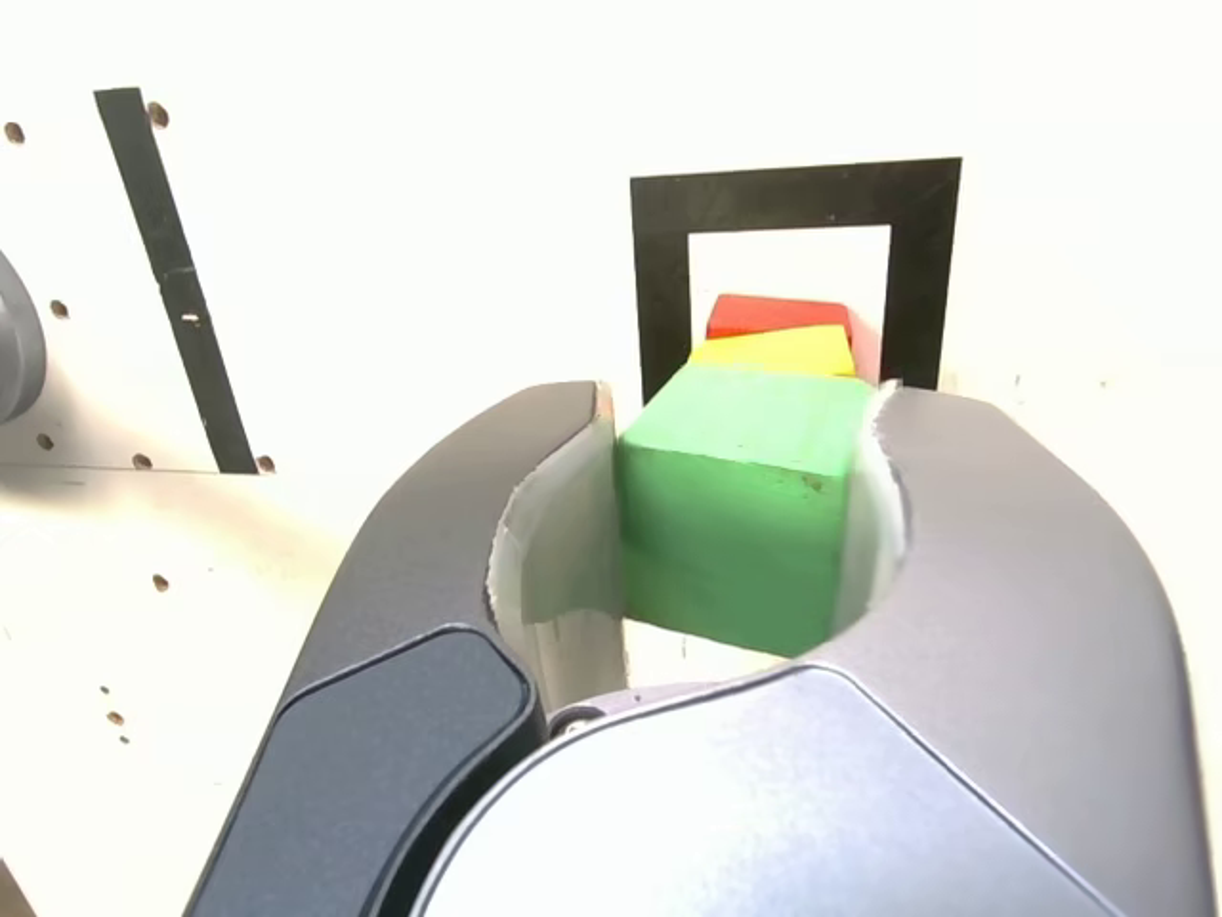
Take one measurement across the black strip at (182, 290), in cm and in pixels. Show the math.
Real span ~ 14.9 cm
Opposite edges: (116, 90), (242, 472)
Span in pixels = sqrt((242 - 116)**2 + (472 - 90)**2) = 402 px
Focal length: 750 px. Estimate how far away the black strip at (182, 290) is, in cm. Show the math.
Depth = focal length * real span / span in pixels = 750 * 14.9 / 402 = 27.8 cm
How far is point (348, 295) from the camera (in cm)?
27.3
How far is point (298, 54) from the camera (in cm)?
24.1
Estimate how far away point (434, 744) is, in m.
0.06
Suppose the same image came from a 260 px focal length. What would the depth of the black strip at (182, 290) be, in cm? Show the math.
Depth = focal length * real span / span in pixels = 260 * 14.9 / 402 = 9.6 cm
